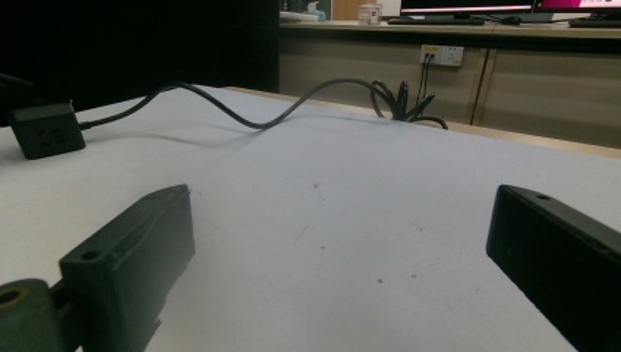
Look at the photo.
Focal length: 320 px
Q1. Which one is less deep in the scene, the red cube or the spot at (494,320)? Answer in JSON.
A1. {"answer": null}

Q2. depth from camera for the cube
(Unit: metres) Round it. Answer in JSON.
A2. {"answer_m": 0.35}

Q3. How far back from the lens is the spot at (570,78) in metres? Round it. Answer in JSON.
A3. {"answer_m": 1.17}

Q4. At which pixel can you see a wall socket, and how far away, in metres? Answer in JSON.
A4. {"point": [440, 55], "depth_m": 1.34}

